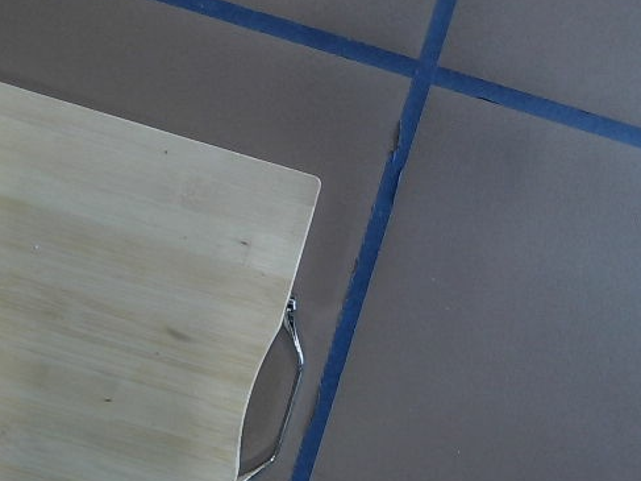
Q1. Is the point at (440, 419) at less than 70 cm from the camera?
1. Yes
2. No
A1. 1.

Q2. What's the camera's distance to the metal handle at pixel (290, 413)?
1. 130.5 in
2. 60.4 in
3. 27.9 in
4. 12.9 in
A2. 4.

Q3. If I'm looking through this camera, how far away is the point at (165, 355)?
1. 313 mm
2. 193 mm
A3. 1.

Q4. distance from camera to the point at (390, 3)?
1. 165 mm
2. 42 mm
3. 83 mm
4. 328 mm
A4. 4.

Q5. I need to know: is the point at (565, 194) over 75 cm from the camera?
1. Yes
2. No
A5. 2.

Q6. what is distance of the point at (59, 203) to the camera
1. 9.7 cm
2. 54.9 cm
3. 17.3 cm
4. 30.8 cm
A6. 4.

